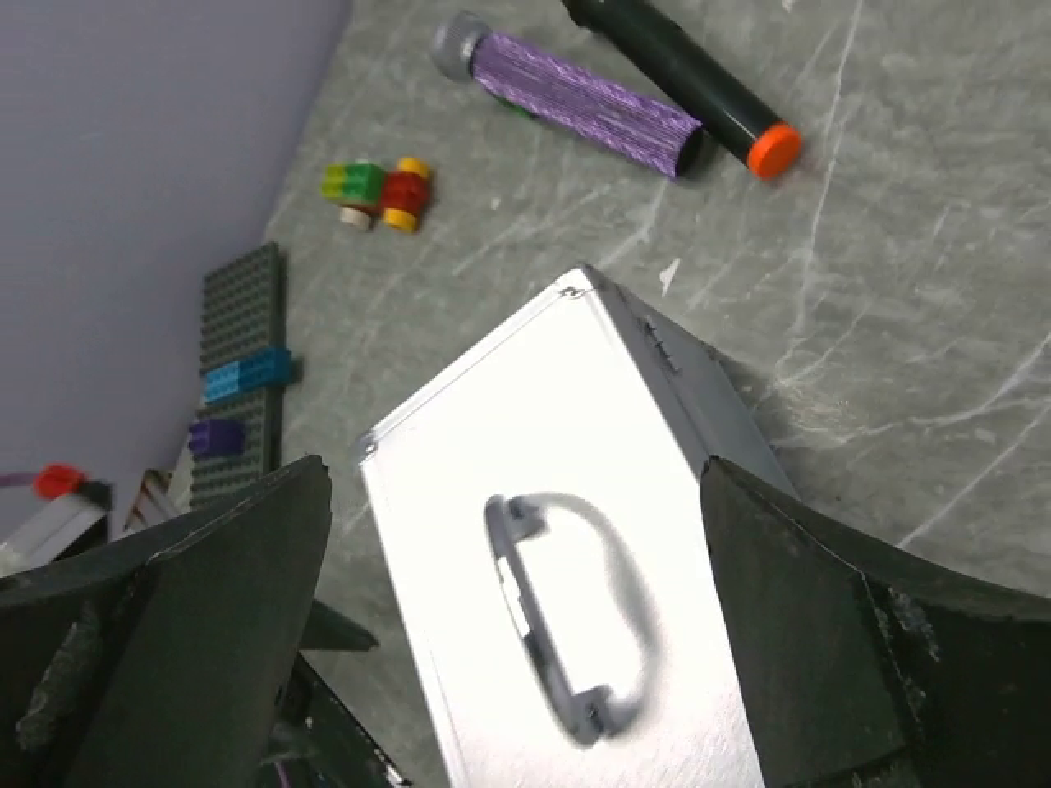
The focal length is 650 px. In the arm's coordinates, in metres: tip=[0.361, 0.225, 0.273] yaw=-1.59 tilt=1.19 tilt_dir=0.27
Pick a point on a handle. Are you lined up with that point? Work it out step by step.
Handle: at (585, 718)
Going straight down, the gripper lands at: (805, 509)
Offset right in the image ≈ -0.037 m
Offset up in the image ≈ -0.077 m
Image right, in the arm's axes = (cos(yaw), sin(yaw)) = (cos(-1.59), sin(-1.59)) = (-0.019, -1.000)
Image up, in the arm's axes = (-sin(yaw), cos(yaw)) = (1.000, -0.019)
Move = offset right × image right + offset up × image up = -0.037 × (-0.019, -1.000) + (-0.077) × (1.000, -0.019) = (-0.076, 0.038) m
New position = tip + move = (0.361, 0.225) + (-0.076, 0.038) = (0.285, 0.263) m
Distance to move = √((-0.076)² + 0.038²) = 0.085 m
Lined up (within 0.02 m)? 0.085 ≥ 0.02, so no
